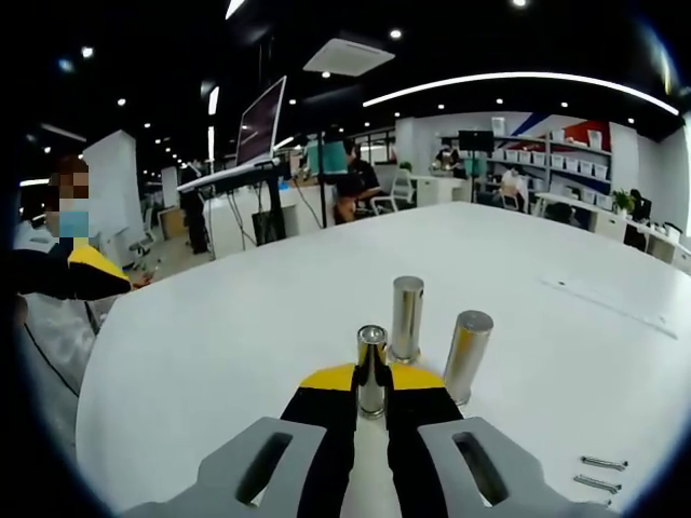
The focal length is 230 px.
What's the 3D distance the tallest pin at <406, 316> to the short pin at <371, 362> (cm)?
Answer: 5
Less than 20 cm from the camera: is that where the short pin at <371, 362> is? (yes/no)
Answer: Yes.
Would the tallest pin at <406, 316> be farther from the viewpoint than point <376, 187>? (yes/no)
Answer: No.
From the camera, how far is point <268, 358> (cm)?
Answer: 16
From where this photo was taken, how far away is point <170, 268> (cm)?
Answer: 233
Point <522, 312>: less than 30 cm from camera? (yes/no)
Answer: Yes.
How far is point <170, 268> to point <522, 312> (cm)?
Answer: 349
Point <369, 144> is how far from the camera (cm)?
Answer: 519
